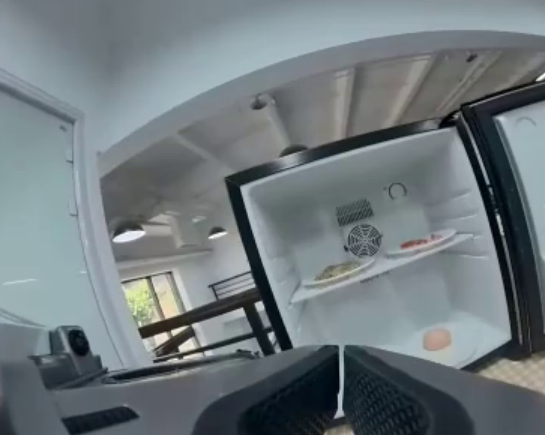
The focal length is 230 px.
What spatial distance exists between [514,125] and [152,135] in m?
1.816

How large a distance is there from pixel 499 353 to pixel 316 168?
0.489m

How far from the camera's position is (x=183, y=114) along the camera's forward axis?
4.755 ft

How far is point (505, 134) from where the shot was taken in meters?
0.213

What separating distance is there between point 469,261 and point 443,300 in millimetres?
172

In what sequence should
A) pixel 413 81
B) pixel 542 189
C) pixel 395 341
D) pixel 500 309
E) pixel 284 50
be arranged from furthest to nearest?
pixel 413 81 > pixel 284 50 > pixel 395 341 > pixel 500 309 > pixel 542 189

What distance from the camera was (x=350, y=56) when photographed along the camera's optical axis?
124.6 cm

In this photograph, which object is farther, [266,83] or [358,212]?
[266,83]

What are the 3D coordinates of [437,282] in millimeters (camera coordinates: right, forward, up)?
(407, 450, -163)

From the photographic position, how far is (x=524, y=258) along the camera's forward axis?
19.9 cm

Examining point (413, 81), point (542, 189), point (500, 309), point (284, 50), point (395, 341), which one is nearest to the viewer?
point (542, 189)

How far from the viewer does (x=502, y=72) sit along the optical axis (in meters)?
2.326

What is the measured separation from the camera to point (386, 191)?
50.7cm

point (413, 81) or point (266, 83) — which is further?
point (413, 81)

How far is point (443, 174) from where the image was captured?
1.161 feet

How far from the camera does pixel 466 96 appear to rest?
3.202 metres

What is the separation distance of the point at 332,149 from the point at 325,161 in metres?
0.023

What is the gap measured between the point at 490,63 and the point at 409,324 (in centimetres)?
463.6

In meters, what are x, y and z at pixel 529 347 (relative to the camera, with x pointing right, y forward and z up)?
(0.425, 0.186, -0.225)

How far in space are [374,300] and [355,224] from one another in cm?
19.9

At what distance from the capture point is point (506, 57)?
199.0 centimetres

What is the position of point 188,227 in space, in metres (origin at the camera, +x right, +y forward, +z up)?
(-1.733, 4.777, -0.183)

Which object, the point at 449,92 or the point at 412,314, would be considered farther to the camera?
the point at 449,92
